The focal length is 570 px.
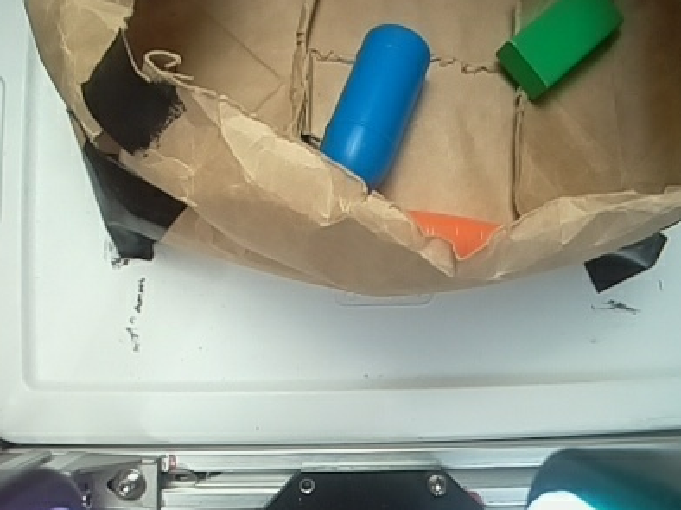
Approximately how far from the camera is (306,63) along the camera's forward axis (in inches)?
11.34

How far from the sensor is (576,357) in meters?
0.278

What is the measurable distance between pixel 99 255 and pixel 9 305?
52 mm

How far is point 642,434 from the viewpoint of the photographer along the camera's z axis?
0.904 feet

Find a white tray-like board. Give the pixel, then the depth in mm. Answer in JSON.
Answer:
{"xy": [372, 363], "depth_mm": 272}

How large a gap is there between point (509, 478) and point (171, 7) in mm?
287

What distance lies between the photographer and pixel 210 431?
262 mm

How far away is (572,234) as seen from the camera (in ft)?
0.563

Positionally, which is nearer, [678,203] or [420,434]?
[678,203]

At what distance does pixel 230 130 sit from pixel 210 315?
0.131 meters

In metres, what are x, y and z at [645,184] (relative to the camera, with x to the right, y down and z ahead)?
(0.145, -0.034, 0.280)

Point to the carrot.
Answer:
(455,230)

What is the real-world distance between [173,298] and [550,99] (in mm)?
211

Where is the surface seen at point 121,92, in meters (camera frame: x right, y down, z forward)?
(-0.063, -0.048, 0.164)

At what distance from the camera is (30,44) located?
0.289 metres

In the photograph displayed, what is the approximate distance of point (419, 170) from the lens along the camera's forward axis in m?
0.286

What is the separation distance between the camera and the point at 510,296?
28.1 centimetres

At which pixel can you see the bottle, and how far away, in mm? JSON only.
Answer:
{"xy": [375, 101], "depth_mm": 259}
